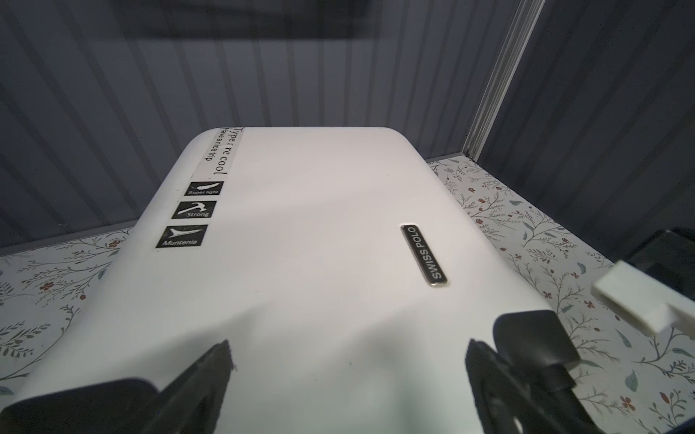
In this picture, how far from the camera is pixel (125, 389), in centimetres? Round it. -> Approximately 10 cm
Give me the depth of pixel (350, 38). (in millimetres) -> Approximately 458 mm
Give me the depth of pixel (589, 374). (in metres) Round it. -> Approximately 0.32 m
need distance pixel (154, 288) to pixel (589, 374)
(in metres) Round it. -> Approximately 0.50 m
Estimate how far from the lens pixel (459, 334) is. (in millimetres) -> Approximately 137 mm
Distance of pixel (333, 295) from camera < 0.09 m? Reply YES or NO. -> NO
